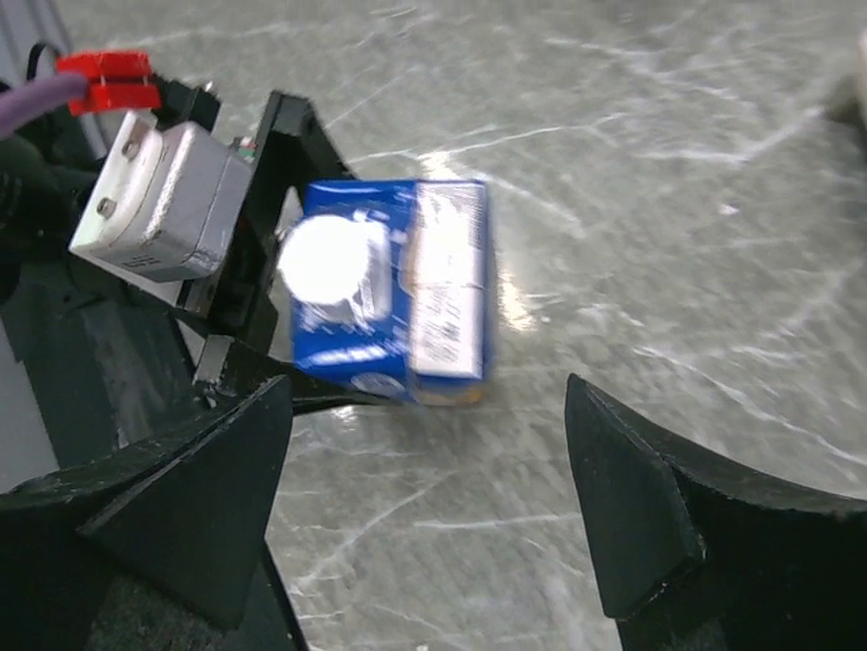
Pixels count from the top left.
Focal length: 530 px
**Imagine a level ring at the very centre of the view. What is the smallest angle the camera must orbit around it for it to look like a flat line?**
Roughly 79 degrees

